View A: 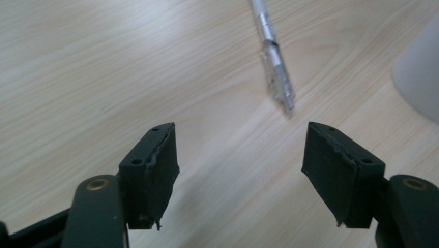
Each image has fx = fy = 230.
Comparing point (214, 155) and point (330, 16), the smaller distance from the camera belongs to point (214, 155).
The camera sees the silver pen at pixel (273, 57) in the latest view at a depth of 17.2 centimeters.
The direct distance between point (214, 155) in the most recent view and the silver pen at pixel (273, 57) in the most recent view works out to 8.9 centimeters.
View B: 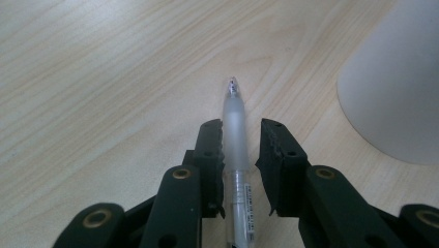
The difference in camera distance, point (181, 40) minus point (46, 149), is 3.4 centimeters.
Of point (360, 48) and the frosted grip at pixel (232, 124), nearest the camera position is the frosted grip at pixel (232, 124).
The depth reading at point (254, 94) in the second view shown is 13.6 centimeters.
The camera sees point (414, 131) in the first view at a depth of 15.2 centimeters.
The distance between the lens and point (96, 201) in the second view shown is 10.6 centimeters.
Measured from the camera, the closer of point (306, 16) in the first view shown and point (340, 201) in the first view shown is point (340, 201) in the first view shown.
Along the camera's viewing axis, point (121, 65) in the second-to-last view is 17.9 centimeters out.
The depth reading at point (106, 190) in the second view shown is 10.8 centimeters.
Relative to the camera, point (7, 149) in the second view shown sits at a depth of 11.2 centimeters.
